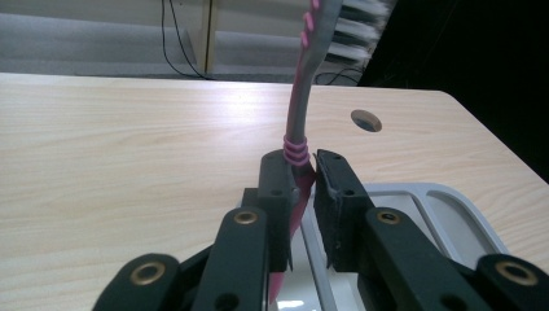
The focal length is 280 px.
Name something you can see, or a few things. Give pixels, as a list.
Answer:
- toothbrush [304, 97]

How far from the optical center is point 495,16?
968 mm

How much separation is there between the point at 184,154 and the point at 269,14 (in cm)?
136.0

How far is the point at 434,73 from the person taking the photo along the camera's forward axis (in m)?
1.216

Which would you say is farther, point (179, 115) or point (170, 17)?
point (170, 17)

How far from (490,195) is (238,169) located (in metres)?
0.331

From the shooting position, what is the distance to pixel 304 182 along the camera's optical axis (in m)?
0.101

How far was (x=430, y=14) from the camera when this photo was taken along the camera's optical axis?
3.940 ft

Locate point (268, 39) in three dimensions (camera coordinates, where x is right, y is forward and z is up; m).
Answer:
(-0.036, 1.703, 0.705)

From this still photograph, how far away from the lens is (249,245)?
0.061 m

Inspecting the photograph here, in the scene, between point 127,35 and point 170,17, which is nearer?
point 170,17

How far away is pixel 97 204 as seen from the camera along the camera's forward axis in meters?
0.234

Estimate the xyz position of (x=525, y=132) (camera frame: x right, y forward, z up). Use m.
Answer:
(0.819, 0.912, 0.075)

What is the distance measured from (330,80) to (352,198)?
195.4 cm

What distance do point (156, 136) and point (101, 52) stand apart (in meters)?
1.450

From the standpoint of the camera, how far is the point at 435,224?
156 millimetres

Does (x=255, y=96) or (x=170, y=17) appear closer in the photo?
(x=255, y=96)

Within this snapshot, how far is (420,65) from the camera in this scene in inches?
50.52
